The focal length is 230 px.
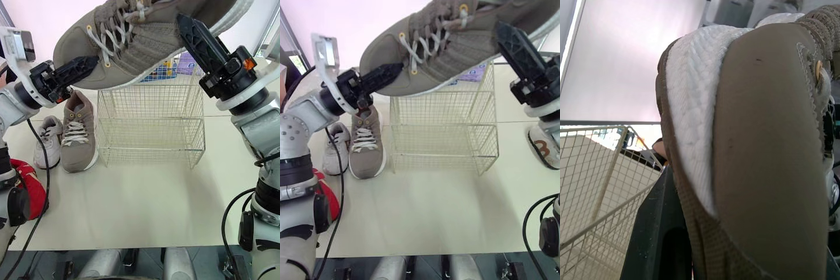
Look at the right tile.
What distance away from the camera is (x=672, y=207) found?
0.067 m

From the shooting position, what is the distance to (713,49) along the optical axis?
7.6 centimetres

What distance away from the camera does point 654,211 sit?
66mm

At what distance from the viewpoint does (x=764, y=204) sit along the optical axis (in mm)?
55

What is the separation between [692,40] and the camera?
7.6cm

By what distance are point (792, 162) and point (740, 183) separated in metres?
0.014

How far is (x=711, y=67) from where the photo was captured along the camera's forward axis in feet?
0.232

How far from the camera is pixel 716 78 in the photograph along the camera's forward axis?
6.9cm

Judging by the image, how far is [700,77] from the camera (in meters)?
0.068

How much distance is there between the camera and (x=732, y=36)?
0.083m

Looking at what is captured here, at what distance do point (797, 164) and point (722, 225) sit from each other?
2.4 centimetres

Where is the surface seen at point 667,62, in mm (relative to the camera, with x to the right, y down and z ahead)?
(-10, -24, 71)

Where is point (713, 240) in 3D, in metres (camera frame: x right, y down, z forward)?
(0.003, 0.025, 0.057)

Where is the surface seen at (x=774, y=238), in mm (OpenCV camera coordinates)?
(17, 22, 52)

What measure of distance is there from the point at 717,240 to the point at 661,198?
2.1 centimetres
